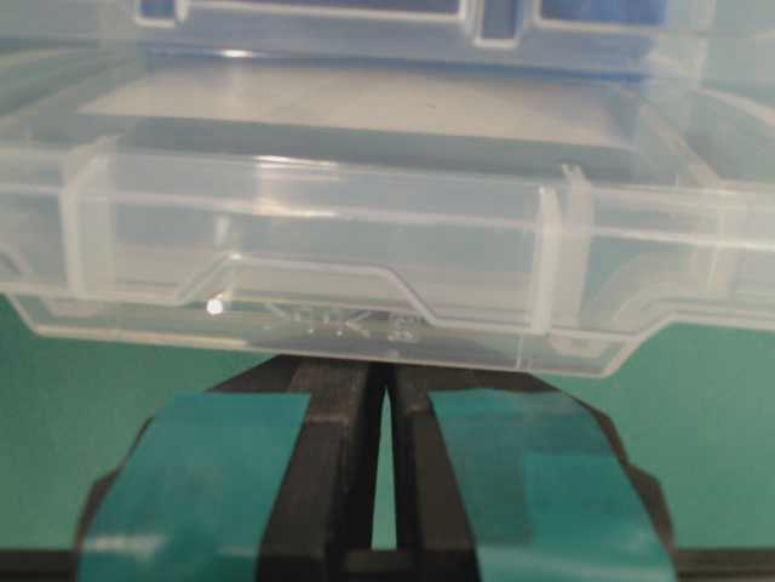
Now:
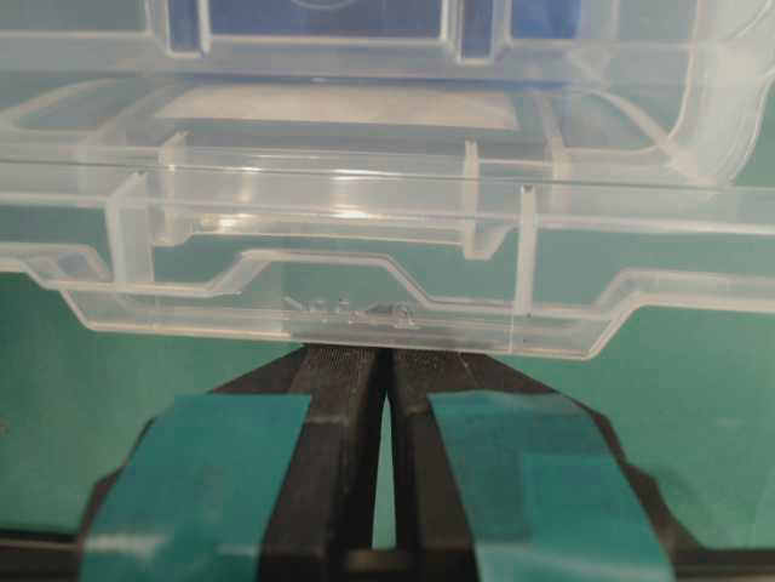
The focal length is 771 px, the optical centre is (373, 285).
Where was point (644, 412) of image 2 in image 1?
[701, 497]
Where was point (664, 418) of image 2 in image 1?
[724, 505]
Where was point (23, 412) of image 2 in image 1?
out of view
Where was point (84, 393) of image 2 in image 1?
[17, 441]
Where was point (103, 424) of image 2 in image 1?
[40, 480]
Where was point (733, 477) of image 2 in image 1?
out of view
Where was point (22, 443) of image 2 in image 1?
out of view
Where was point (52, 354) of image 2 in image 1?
out of view
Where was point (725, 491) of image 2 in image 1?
out of view
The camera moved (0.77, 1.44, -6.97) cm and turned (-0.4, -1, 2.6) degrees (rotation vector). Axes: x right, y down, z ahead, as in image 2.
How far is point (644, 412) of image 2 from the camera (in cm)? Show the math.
Same point in image 1: (701, 497)
Lens distortion: small
Without the rotation = (701, 497) rotated by (0.4, 1, -2.6) degrees = (726, 477)
Disparity in x = 726 − 644 = 82 px
Pixels from centre = 726 − 373 = 353 px
Depth = (focal length × move right − pixels from centre × move ahead) ÷ disparity = (771 × 0.77 − 353 × (-6.97)) ÷ 82 = (593.67 − (-2460.41)) ÷ 82 = 3054.08 ÷ 82 = 37.2 cm
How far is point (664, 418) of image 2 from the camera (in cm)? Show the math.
Same point in image 1: (724, 505)
Lens distortion: small
Without the rotation = (724, 505) rotated by (0.4, 1, -2.6) degrees = (749, 484)
Disparity in x = 749 − 664 = 85 px
Pixels from centre = 749 − 373 = 376 px
Depth = (focal length × move right − pixels from centre × move ahead) ÷ disparity = (771 × 0.77 − 376 × (-6.97)) ÷ 85 = (593.67 − (-2620.72)) ÷ 85 = 3214.39 ÷ 85 = 37.8 cm
